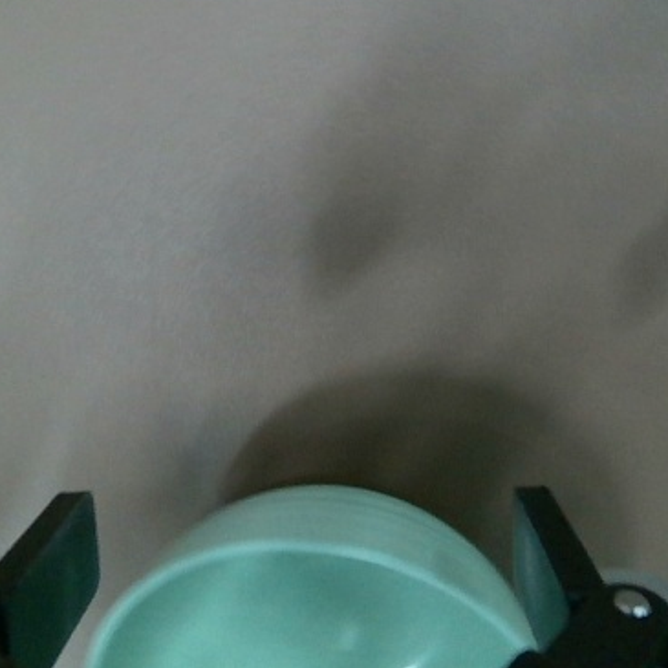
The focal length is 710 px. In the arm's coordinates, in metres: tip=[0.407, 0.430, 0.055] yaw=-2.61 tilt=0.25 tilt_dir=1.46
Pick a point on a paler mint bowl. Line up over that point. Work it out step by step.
Paler mint bowl: pixel (302, 579)
Where the gripper would land: (307, 496)
Offset right in the image: about -0.008 m
Offset up in the image: about -0.049 m
Image right, in the arm's axes = (cos(yaw), sin(yaw)) = (cos(-2.61), sin(-2.61)) = (-0.862, -0.507)
Image up, in the arm's axes = (-sin(yaw), cos(yaw)) = (0.507, -0.862)
Move = offset right * image right + offset up * image up = -0.008 * (-0.862, -0.507) + (-0.049) * (0.507, -0.862) = (-0.018, 0.046) m
Target = tip + move = (0.407, 0.430) + (-0.018, 0.046) = (0.389, 0.476) m
Length of the move = sqrt((-0.018)^2 + 0.046^2) = 0.049 m
Lined up already (within 0.02 m)? 0.049 >= 0.02, so no
